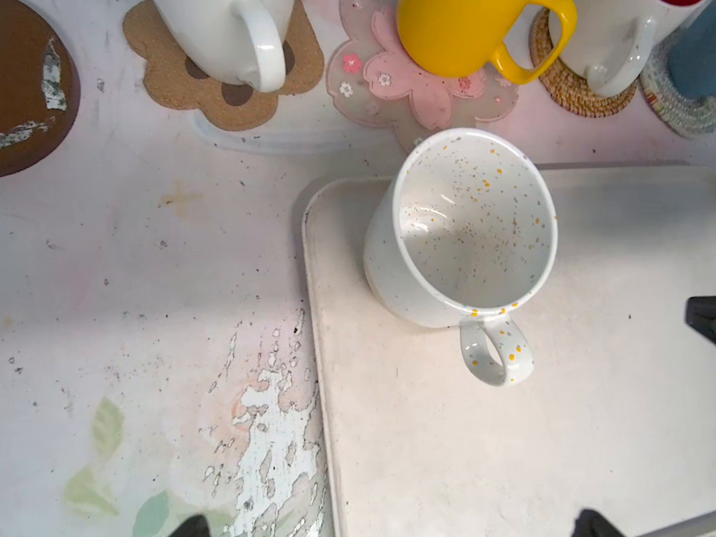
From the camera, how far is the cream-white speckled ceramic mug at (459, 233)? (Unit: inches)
Roughly 11.5 in.
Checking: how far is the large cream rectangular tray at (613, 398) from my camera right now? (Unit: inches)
Roughly 11.7 in.
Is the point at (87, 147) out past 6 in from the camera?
Yes.
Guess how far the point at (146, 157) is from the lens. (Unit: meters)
Roughly 0.273 m.
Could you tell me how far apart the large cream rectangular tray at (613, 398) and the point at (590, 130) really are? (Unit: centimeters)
Roughly 20.8 cm.
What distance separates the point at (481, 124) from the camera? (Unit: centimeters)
Roughly 32.3 cm.
